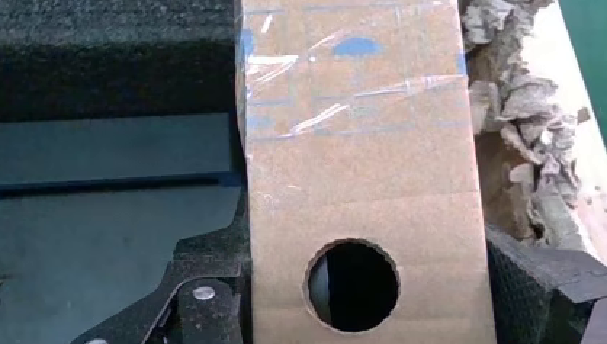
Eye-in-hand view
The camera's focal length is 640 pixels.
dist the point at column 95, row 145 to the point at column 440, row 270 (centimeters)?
It comes to 28 centimeters.
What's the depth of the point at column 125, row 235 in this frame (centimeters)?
It's 36 centimeters away.
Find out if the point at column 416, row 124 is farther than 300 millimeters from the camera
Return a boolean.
False
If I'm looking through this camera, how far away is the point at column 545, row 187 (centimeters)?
Estimated at 16 centimeters.
